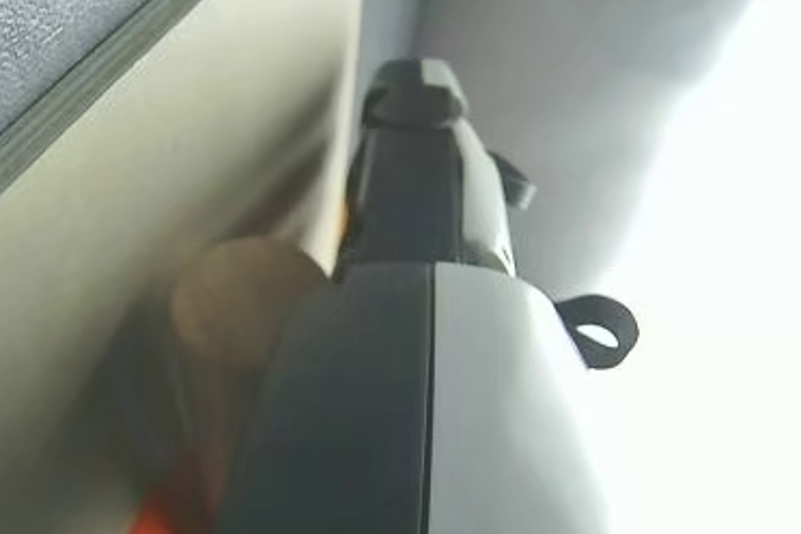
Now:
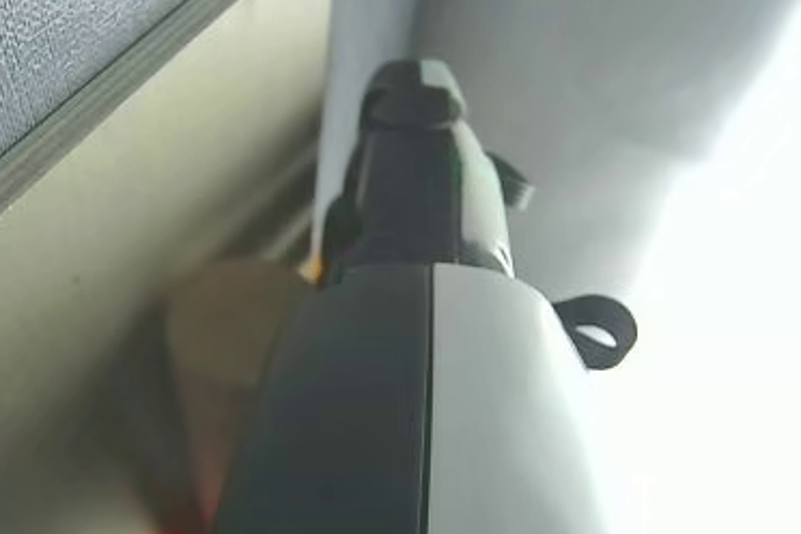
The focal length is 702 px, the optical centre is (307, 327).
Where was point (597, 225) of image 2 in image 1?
[602, 154]
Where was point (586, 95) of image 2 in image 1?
[590, 27]
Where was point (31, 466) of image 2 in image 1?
[139, 321]
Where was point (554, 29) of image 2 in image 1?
out of view
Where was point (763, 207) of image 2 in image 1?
[757, 129]
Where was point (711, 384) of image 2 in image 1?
[712, 309]
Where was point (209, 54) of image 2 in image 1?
out of view
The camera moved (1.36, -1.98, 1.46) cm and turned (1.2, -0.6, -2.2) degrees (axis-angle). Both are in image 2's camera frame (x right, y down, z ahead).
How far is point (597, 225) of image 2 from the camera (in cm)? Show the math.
Match in image 1: (602, 154)
Lens distortion: small
Corrected for the turn = (602, 154) rotated by (-1.2, 0.6, 2.2) degrees = (615, 180)
Shift in y = 180 − 225 = -45 px
Pixels from centre = 180 − 327 = -147 px
Depth = (focal length × move down − pixels from centre × move ahead) ÷ shift = (702 × (-1.98) − (-147) × 1.46) ÷ (-45) = (-1389.96 − (-214.62)) ÷ (-45) = -1175.34 ÷ (-45) = 26.1 cm
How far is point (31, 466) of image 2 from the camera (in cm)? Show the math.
Match in image 1: (139, 321)
Lens distortion: small
Corrected for the turn = (139, 321) rotated by (-1.2, 0.6, 2.2) degrees = (147, 329)
Shift in y = 329 − 466 = -137 px
Pixels from centre = 329 − 327 = 2 px
Depth = (focal length × move down − pixels from centre × move ahead) ÷ shift = (702 × (-1.98) − 2 × 1.46) ÷ (-137) = (-1389.96 − 2.92) ÷ (-137) = -1392.88 ÷ (-137) = 10.2 cm
